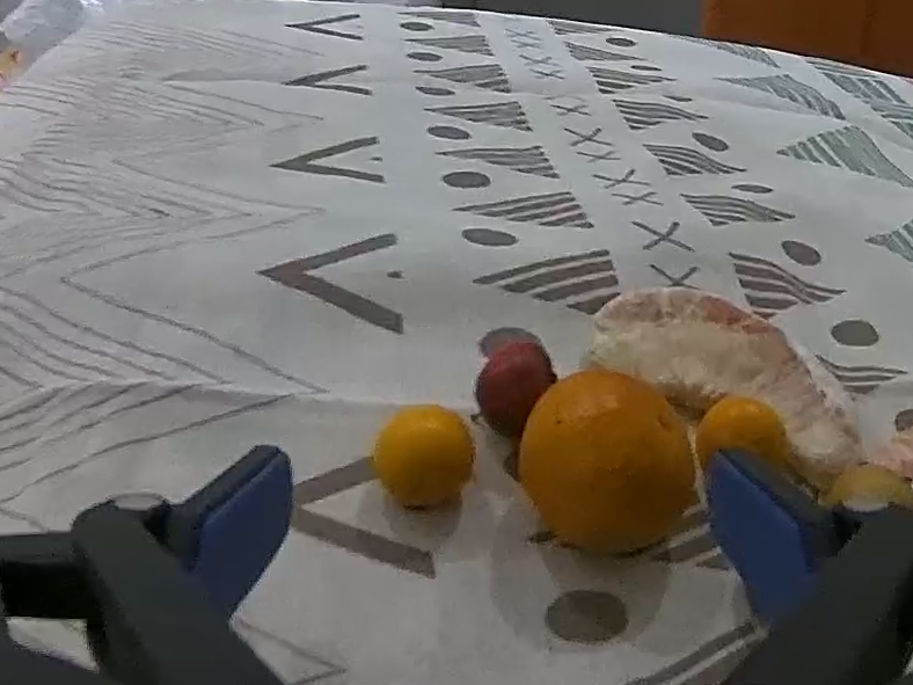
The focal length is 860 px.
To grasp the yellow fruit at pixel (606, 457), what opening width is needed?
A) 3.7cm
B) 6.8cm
A
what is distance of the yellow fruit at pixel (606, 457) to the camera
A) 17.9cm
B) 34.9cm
A
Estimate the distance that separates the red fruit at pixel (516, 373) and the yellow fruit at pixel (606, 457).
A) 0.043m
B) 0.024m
A
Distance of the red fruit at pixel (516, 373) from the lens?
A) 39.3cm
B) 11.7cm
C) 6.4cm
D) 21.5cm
D
